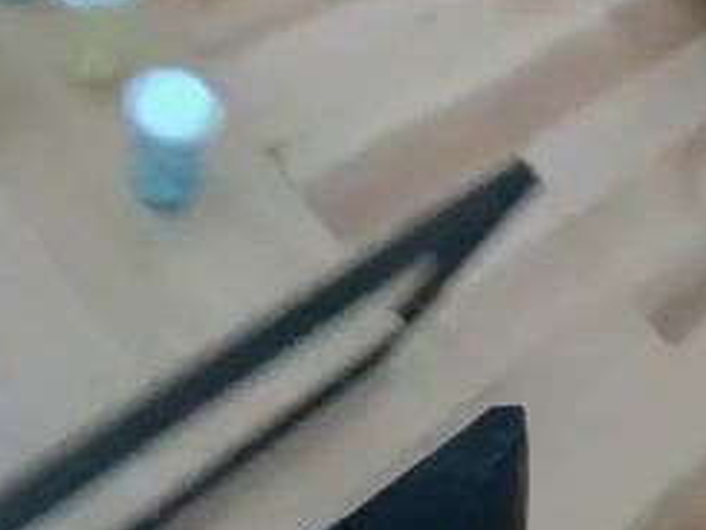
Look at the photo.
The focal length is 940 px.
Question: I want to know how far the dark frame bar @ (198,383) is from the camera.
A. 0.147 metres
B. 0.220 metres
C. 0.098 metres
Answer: B.

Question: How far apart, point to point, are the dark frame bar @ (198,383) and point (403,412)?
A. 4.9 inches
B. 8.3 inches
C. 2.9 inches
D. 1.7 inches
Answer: B.

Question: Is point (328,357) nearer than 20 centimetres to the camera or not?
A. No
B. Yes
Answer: A.

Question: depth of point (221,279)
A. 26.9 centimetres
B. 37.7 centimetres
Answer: B.

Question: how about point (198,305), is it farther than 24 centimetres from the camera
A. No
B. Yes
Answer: B.

